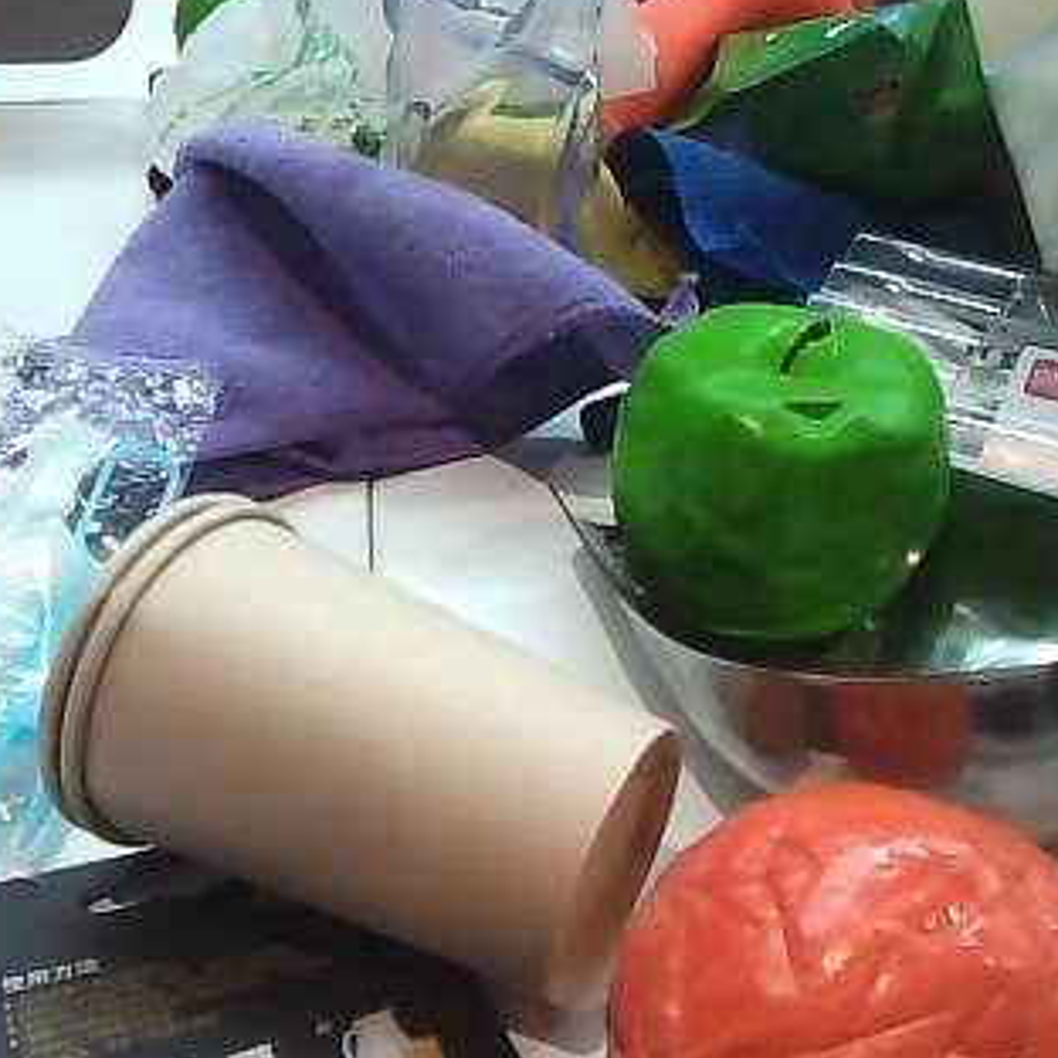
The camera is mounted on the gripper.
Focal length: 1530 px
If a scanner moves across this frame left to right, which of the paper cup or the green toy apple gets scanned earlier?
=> the paper cup
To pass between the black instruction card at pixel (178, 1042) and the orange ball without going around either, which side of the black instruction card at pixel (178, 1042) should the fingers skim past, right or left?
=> right
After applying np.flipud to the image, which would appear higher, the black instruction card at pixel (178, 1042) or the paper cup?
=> the black instruction card
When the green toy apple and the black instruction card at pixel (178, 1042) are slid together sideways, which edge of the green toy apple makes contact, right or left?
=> left
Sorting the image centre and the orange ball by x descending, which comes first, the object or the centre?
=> the object
